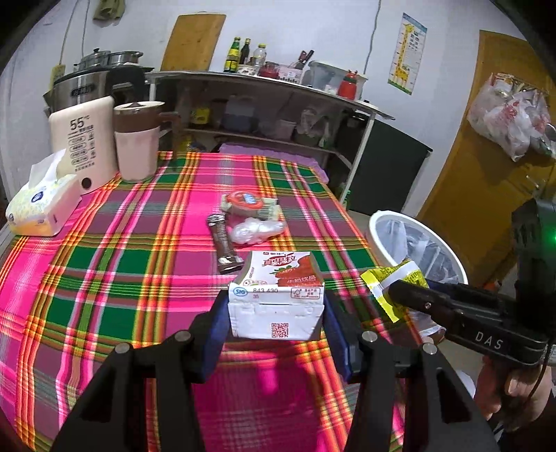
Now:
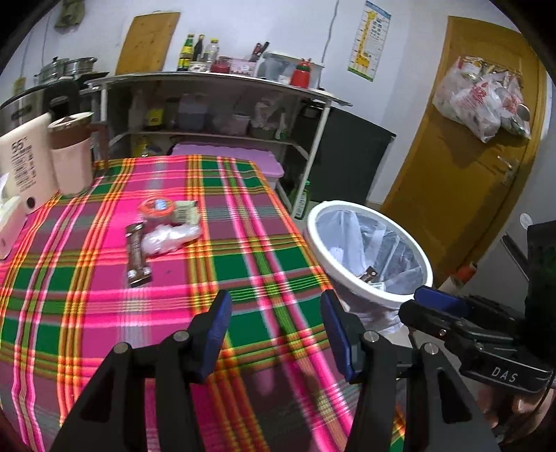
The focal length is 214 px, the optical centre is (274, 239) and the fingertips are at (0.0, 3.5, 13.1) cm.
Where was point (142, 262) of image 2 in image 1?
[231, 251]
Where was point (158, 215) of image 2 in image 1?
[249, 208]
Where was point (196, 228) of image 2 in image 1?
[281, 224]
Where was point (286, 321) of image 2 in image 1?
[363, 310]
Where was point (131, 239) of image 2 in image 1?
[216, 228]
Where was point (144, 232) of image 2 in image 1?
[230, 223]
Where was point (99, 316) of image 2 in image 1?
[187, 300]
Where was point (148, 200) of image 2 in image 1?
[235, 194]
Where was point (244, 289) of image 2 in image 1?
[327, 281]
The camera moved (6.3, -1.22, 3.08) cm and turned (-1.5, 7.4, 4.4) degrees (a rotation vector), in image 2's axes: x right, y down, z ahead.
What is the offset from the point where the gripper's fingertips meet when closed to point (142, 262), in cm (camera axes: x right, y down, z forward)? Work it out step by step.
In image 1: (231, 251)
Lens distortion: too large to triangulate
Depth ≈ 19.0 cm
Right of the camera ≈ -13.6 cm
Down from the camera ≈ 2.4 cm
Offset = (right, down, depth) - fingertips = (-13.6, 2.4, 19.0) - (0.0, 3.5, 13.1) = (-13.6, -1.1, 5.9) cm
Would closing now pinch that exact spot? no
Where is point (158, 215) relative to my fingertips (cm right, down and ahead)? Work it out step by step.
In image 1: (249, 208)
Lens distortion: too large to triangulate
Depth ≈ 20.4 cm
Right of the camera ≈ -12.4 cm
Down from the camera ≈ -2.6 cm
Offset = (right, down, depth) - fingertips = (-12.4, -2.6, 20.4) - (0.0, 3.5, 13.1) = (-12.4, -6.1, 7.3) cm
Would closing now pinch that exact spot? no
